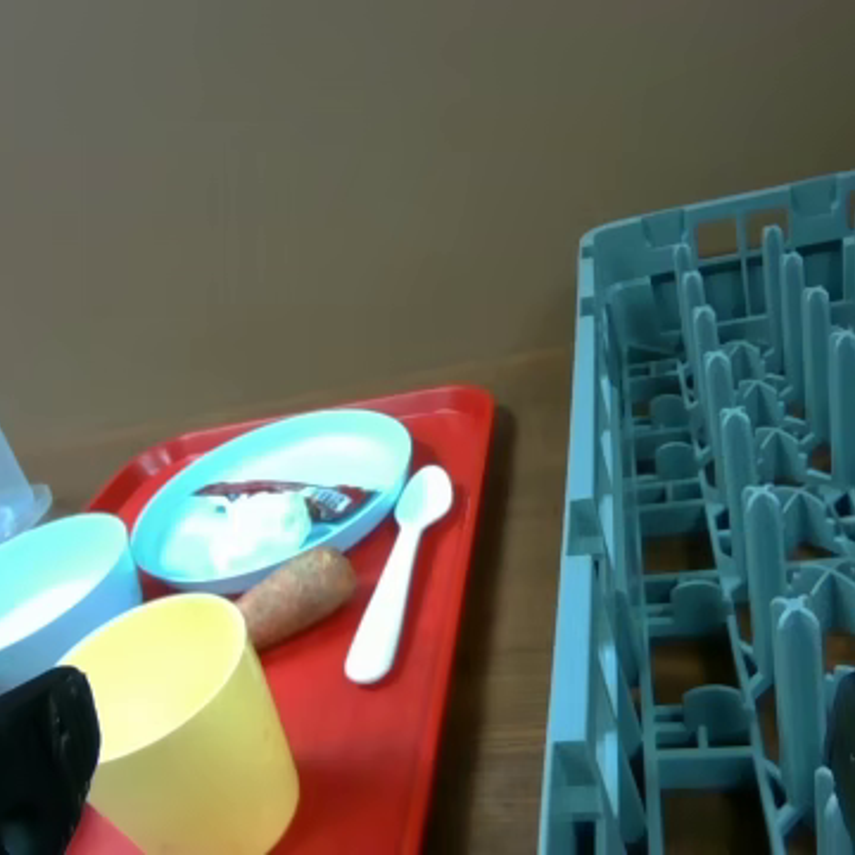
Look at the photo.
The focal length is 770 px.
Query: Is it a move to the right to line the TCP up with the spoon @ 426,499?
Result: Nope.
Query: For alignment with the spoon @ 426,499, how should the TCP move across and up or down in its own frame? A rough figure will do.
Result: 2 cm left; 15 cm down.
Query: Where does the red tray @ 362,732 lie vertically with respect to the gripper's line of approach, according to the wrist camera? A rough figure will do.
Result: 18 cm down.
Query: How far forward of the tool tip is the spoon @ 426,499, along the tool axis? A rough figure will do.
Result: 32 cm.
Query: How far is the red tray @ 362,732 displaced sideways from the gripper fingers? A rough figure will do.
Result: 4 cm left.
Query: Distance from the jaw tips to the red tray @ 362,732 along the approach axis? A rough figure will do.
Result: 17 cm.
